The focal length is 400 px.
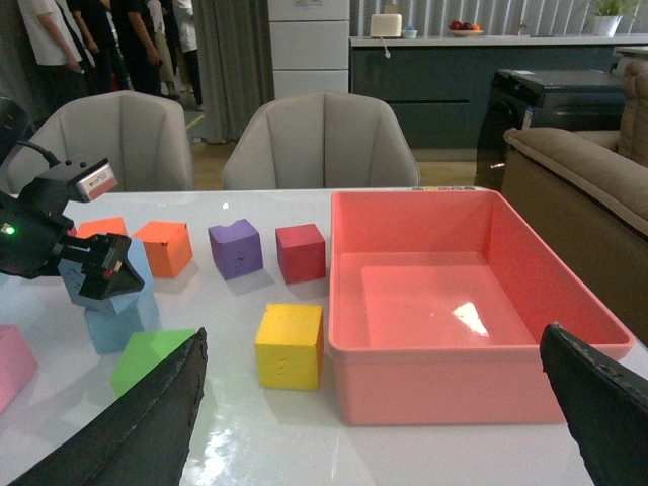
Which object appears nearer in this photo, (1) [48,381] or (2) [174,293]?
(1) [48,381]

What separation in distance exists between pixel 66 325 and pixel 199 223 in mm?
302

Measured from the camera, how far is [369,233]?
24.72 inches

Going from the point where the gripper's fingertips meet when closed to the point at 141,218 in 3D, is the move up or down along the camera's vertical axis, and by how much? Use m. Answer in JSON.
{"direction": "up", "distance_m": 0.080}

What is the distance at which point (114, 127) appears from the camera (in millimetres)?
1002

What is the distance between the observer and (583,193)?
1281 millimetres

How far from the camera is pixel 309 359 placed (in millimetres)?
386

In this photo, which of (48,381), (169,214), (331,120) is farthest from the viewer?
(331,120)

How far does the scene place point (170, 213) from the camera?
0.794 meters

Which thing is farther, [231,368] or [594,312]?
[231,368]

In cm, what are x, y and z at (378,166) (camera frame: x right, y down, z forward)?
(14.0, -21.3, 105.8)

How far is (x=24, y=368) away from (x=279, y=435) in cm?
28.1

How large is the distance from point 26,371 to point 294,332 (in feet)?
0.952

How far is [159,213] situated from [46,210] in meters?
0.463

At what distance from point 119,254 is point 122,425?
33.6 centimetres

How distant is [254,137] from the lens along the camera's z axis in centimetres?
100.9

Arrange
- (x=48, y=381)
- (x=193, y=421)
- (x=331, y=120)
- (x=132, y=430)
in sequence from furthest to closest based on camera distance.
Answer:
(x=331, y=120)
(x=48, y=381)
(x=193, y=421)
(x=132, y=430)

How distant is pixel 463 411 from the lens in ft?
1.180

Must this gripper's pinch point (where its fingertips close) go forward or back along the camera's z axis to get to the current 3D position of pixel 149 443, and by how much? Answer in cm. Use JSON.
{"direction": "back", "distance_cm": 2.7}

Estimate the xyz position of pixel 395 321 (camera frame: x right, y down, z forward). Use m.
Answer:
(0.088, 0.092, 0.504)

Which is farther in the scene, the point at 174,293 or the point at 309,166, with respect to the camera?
the point at 309,166

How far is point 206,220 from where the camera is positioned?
761 millimetres

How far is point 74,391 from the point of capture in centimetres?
41.4

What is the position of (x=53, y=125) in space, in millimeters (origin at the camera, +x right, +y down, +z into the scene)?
(-671, -304, 987)

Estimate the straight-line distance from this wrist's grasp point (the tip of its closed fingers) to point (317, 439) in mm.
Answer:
306

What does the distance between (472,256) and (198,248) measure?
0.440 metres

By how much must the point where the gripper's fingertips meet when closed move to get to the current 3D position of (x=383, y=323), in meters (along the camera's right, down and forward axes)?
(0.065, 0.071, 0.400)
